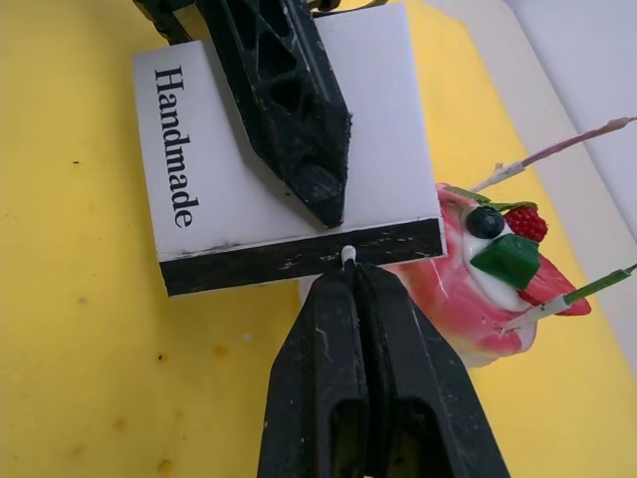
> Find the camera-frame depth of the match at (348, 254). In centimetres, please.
10.7
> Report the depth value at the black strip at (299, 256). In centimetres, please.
11.1
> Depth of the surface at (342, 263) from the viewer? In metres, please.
0.108
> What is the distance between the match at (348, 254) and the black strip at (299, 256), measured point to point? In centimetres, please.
1.4
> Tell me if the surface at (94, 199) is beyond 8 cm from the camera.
yes
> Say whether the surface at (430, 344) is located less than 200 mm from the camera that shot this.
yes
